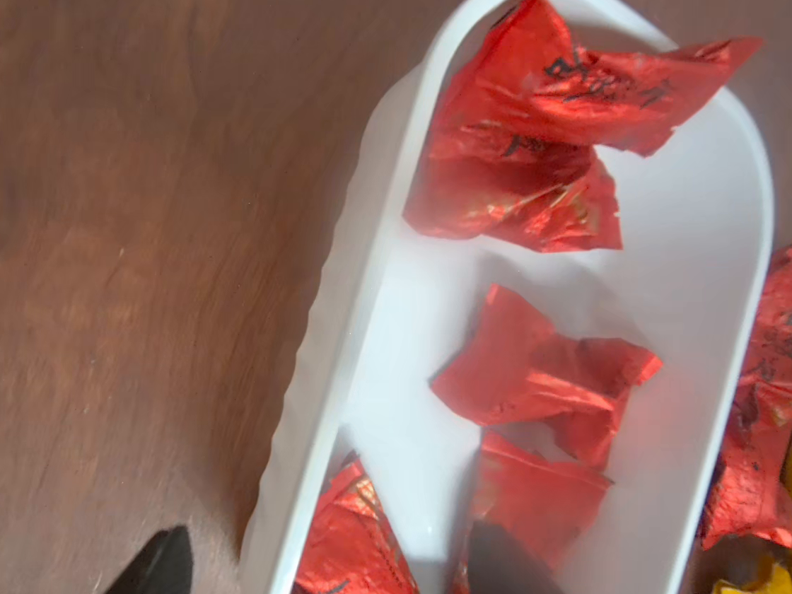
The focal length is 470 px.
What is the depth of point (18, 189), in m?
0.152
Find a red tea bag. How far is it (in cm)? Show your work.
Position in the image: (525, 374)
Edge pixels: (467, 344), (622, 413)
Apparent span = √((622 − 467)² + (413 − 344)²) = 170 px
Actual span ≈ 7.1 cm
Distance = focal length × actual span ÷ apparent span = 470 × 7.1 ÷ 170 = 19.6 cm
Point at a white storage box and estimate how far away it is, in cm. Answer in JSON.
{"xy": [671, 294], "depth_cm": 21.1}
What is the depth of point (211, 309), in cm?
17.6
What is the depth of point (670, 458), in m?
0.200
